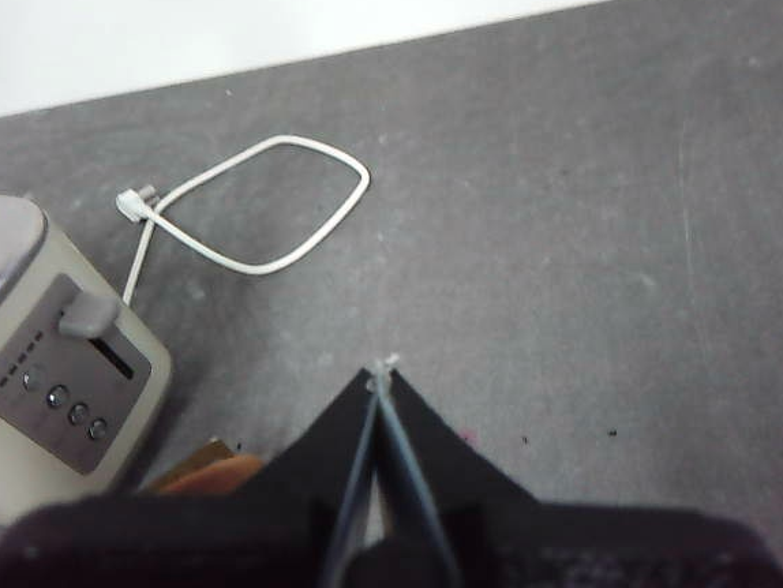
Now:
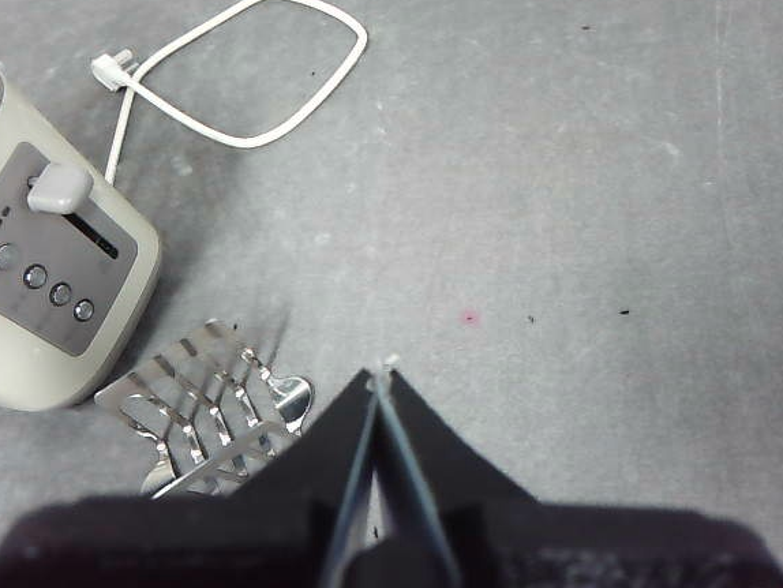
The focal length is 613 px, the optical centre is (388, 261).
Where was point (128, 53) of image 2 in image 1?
[151, 189]
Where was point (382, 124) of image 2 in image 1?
[383, 254]
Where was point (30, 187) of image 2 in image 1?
[62, 314]
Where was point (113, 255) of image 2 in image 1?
[128, 376]
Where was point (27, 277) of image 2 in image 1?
[50, 397]
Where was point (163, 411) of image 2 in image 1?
hidden
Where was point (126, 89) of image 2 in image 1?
[147, 220]
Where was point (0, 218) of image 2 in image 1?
[33, 343]
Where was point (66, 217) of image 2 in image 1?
[91, 341]
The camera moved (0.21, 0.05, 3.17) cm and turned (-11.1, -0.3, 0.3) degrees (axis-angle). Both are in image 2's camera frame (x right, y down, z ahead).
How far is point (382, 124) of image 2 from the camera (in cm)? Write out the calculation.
Same point in image 1: (383, 254)
Lens distortion: small
Corrected for the turn = (383, 254) rotated by (11.1, 0.3, -0.3) degrees = (386, 133)
Shift in y = 133 - 124 = 9 px, too small to triangulate
Depth ≈ 47.9 cm
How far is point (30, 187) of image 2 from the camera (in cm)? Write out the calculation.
Same point in image 1: (62, 314)
Lens distortion: small
Corrected for the turn = (62, 314) rotated by (11.1, 0.3, -0.3) degrees = (66, 197)
Shift in x = 66 - 30 = 36 px
Pixels from centre = 66 - 388 = -322 px
Depth = (focal length * move right - pixels from centre * move ahead) / shift = (613 * 0.21 - (-322) * 3.17) / 36 = (128.73 - (-1020.74)) / 36 = 1149.47 / 36 = 31.9 cm
